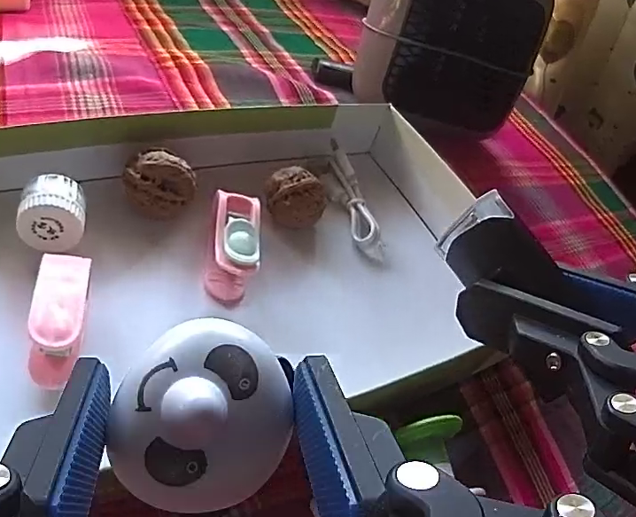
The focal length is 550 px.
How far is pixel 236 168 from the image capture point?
26.8 centimetres

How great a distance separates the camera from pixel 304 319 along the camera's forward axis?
222 millimetres

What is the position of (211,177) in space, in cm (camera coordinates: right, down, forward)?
(-5.1, -3.9, 25.8)

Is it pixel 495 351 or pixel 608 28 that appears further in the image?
pixel 608 28

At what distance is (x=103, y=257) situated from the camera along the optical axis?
0.21m

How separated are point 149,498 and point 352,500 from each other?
0.172ft

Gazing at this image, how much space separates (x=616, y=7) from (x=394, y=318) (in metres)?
0.78

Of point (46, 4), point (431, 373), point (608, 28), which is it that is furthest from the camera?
point (608, 28)

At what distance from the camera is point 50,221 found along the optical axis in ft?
0.61

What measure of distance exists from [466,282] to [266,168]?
0.452 feet

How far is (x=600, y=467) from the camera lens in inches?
4.06

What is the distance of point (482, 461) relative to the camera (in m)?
0.21

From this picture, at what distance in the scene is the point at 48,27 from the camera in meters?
0.31

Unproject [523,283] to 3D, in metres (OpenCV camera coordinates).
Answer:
(0.064, 0.008, 0.162)

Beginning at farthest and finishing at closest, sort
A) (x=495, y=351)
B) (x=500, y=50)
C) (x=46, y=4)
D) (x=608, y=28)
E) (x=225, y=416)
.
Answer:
1. (x=608, y=28)
2. (x=46, y=4)
3. (x=500, y=50)
4. (x=495, y=351)
5. (x=225, y=416)

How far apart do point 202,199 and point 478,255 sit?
133 mm

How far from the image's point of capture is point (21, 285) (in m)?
0.18

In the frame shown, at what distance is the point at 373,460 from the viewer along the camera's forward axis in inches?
3.44

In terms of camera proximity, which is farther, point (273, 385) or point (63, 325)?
point (63, 325)

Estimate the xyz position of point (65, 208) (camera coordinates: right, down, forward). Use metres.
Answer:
(-0.092, -0.018, 0.183)

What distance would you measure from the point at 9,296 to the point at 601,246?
14.27 inches

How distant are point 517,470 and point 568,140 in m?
0.35
